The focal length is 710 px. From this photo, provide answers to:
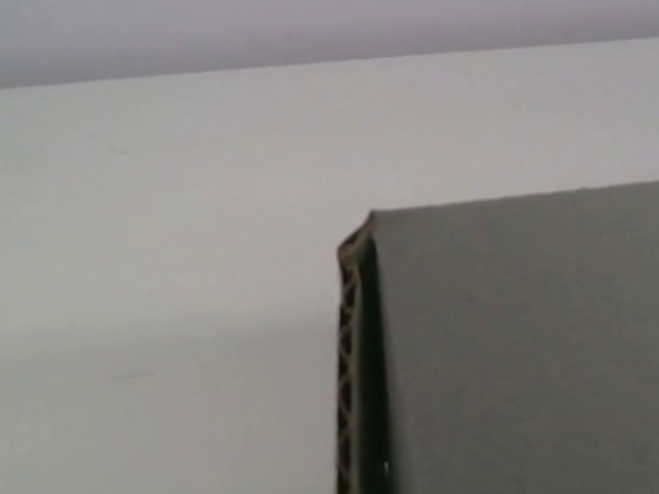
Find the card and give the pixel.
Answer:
(658,448)

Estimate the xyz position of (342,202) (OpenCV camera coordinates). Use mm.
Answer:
(8, -25, 399)

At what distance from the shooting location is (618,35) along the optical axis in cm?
54.9

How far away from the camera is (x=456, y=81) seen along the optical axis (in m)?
0.500

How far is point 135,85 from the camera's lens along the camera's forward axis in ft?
1.621

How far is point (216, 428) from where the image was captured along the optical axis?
28.8cm

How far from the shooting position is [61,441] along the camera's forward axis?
28.6 centimetres

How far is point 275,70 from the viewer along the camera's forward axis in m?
0.510

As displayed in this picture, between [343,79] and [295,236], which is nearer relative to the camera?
[295,236]

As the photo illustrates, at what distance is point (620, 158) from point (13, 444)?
1.197ft

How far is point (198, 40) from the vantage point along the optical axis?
0.535 metres

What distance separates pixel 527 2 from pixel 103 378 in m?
0.407

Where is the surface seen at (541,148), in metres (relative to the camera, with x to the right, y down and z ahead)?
(0.133, -0.061, 0.438)

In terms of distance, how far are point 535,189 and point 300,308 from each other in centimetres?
16.3

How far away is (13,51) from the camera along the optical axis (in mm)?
530

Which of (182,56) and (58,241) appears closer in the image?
(58,241)

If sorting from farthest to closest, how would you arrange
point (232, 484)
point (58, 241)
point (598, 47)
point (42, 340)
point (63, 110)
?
point (598, 47) → point (63, 110) → point (58, 241) → point (42, 340) → point (232, 484)
